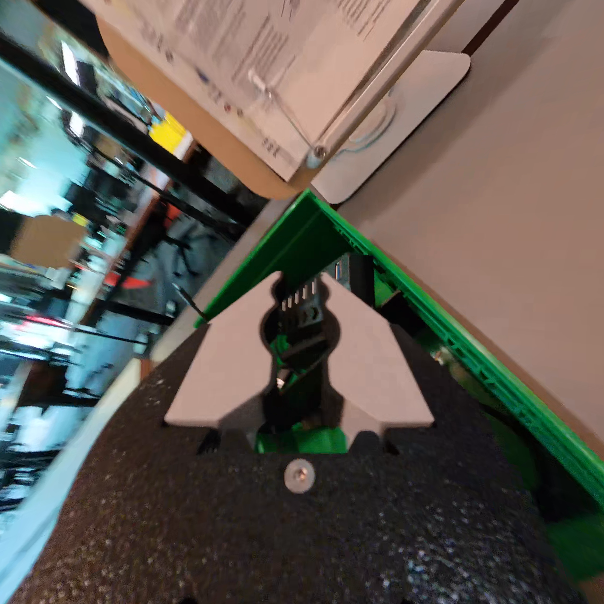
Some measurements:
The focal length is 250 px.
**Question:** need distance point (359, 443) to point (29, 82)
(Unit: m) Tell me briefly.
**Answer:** 0.73 m

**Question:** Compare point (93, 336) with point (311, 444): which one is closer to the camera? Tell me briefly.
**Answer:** It looks like point (311, 444) is nearer.

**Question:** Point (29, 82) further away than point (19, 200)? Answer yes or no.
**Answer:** No

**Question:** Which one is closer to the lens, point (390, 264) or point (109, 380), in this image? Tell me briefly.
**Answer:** That would be point (390, 264).

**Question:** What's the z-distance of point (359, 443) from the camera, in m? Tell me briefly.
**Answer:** Estimated at 0.06 m.

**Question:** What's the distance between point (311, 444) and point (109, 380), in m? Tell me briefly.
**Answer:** I'd say 3.65 m.

